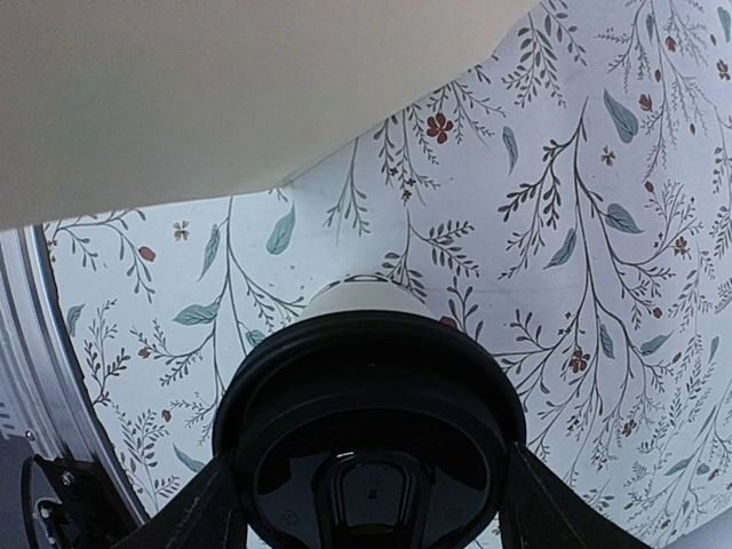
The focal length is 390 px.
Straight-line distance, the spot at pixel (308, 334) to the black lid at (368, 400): 2.2cm.
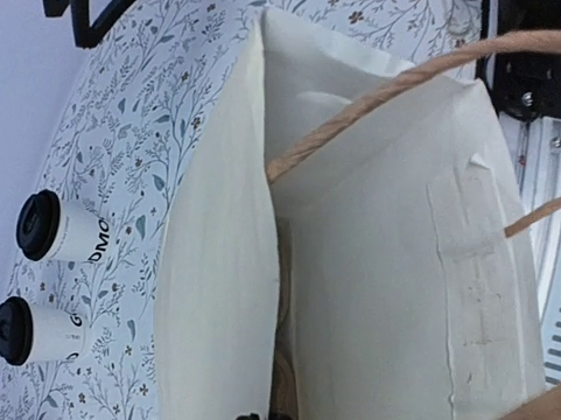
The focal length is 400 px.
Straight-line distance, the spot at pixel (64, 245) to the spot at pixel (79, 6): 32.0cm.
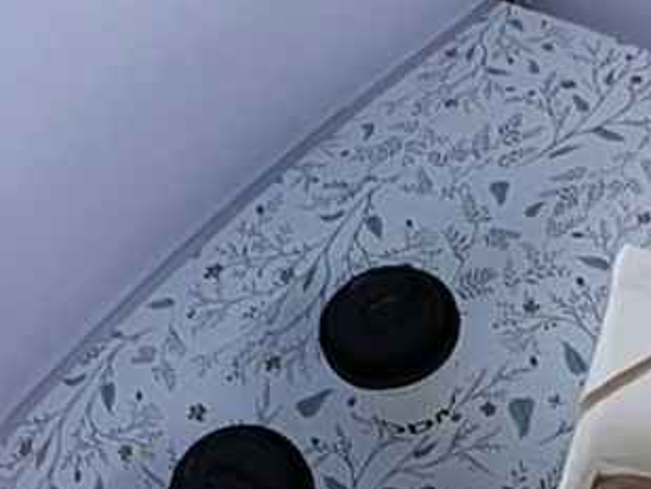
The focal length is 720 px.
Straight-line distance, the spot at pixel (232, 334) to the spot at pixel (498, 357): 22.7cm.
